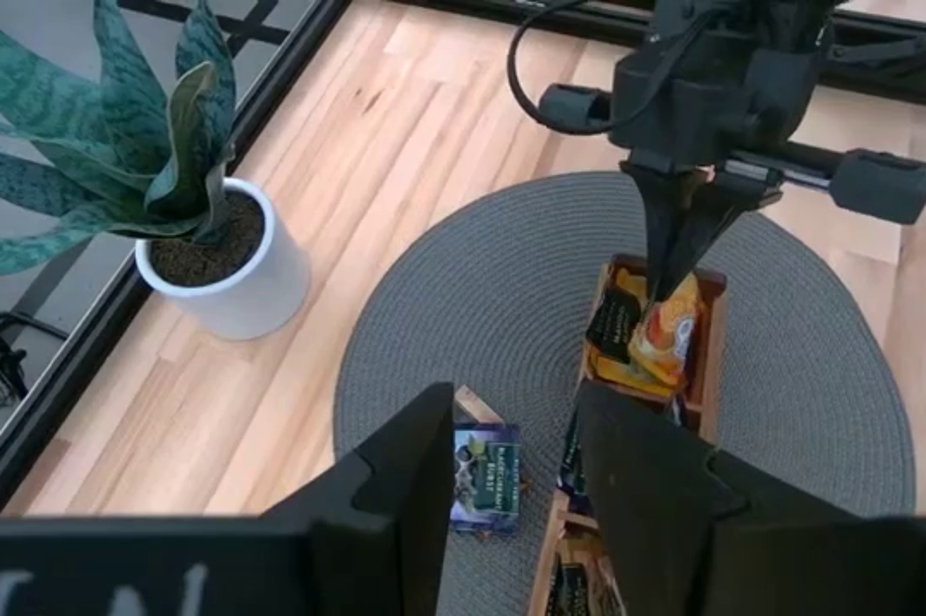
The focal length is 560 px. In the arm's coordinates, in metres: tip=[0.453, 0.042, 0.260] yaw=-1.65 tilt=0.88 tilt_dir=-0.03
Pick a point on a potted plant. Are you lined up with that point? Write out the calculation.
Potted plant: at (133, 144)
Spot straight below the gripper: (513, 561)
Gap right in the image ≈ -0.193 m
Gap up in the image ≈ 0.185 m
Image right, in the arm's axes = (cos(yaw), sin(yaw)) = (cos(-1.65), sin(-1.65)) = (-0.079, -0.997)
Image up, in the arm's axes = (-sin(yaw), cos(yaw)) = (0.997, -0.079)
Move = gap right × image right + gap up × image up = -0.193 × (-0.079, -0.997) + 0.185 × (0.997, -0.079) = (0.200, 0.178) m
New position = tip + move = (0.453, 0.042) + (0.200, 0.178) = (0.653, 0.220) m
Length of the move = √(0.200² + 0.178²) = 0.268 m
Lined up (within 0.02 m)? 0.268 ≥ 0.02, so no
